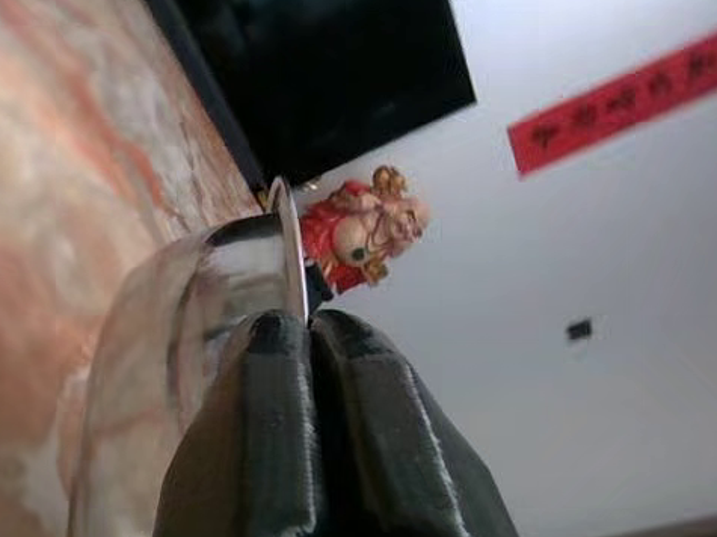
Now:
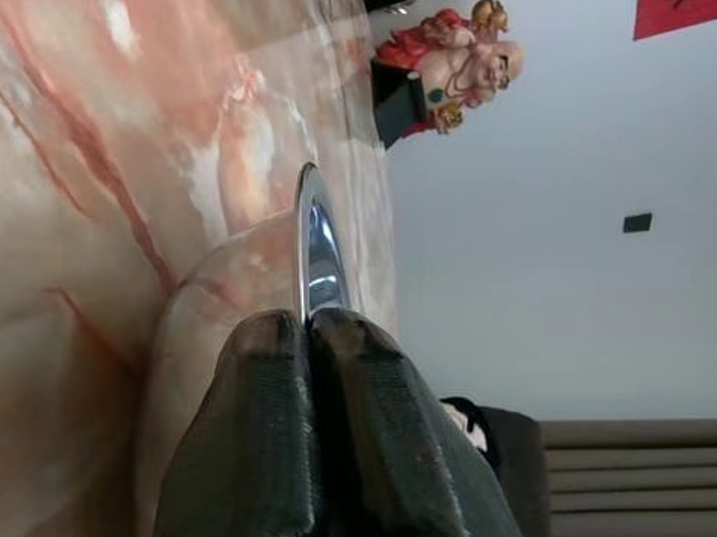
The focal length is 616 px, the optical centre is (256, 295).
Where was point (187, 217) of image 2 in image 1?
[18, 526]
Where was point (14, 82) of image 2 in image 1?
out of view
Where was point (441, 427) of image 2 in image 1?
on the gripper
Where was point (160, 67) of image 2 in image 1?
out of view
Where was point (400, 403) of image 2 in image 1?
on the gripper
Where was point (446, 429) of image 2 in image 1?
on the gripper
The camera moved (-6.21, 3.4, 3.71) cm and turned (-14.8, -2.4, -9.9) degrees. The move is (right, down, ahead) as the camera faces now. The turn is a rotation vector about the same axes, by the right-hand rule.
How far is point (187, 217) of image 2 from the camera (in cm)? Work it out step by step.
In image 1: (18, 526)
Lens distortion: small
Corrected for the turn = (18, 526) rotated by (14.8, 2.4, 9.9) degrees = (38, 317)
Shift in x = 38 - 187 = -149 px
Pixels from centre = 38 - 256 = -218 px
Depth = (focal length * move right - pixels from centre * move ahead) / shift = (616 * (-6.21) - (-218) * 3.71) / (-149) = (-3825.36 - (-808.78)) / (-149) = -3016.58 / (-149) = 20.2 cm
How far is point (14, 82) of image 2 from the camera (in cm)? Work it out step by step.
In image 1: out of view, so can't triangulate
Estimated depth: about 12.8 cm
